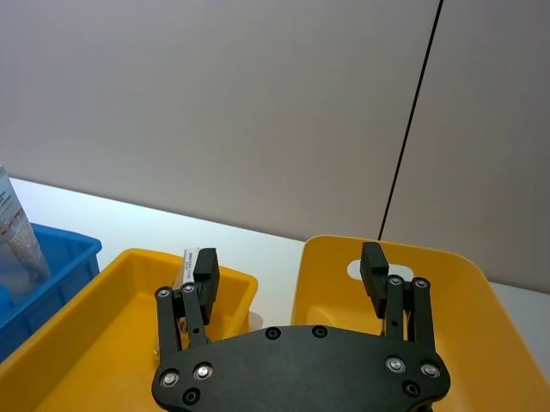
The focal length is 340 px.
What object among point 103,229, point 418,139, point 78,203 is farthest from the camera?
point 78,203

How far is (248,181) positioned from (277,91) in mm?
158

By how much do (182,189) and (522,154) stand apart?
0.521m

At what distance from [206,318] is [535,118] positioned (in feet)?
1.512

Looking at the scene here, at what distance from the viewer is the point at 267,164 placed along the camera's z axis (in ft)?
1.796

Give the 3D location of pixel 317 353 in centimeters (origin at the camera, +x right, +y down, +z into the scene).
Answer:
(1.4, 4.9, 11.2)

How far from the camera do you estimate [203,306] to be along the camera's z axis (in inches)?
5.92

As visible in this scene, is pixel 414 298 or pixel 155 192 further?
pixel 155 192

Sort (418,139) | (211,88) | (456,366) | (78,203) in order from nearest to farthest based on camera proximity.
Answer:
(456,366) → (418,139) → (211,88) → (78,203)

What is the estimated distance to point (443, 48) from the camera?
40.2 centimetres

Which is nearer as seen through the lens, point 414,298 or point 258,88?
point 414,298

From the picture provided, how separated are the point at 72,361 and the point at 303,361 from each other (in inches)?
13.95

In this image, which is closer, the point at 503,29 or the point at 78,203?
the point at 503,29

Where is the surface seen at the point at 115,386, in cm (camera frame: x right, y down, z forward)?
(-16.6, 18.7, 34.5)

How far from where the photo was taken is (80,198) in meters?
0.639

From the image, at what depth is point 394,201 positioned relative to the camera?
1.722 ft

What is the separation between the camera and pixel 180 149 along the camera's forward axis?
0.571 m

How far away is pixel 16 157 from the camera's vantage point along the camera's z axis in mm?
664

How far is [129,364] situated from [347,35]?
0.468m

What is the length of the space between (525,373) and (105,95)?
0.649 meters

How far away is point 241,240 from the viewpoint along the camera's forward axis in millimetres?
577

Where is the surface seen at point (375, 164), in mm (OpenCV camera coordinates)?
(147, -61, 502)

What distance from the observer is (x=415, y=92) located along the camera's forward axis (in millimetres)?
437
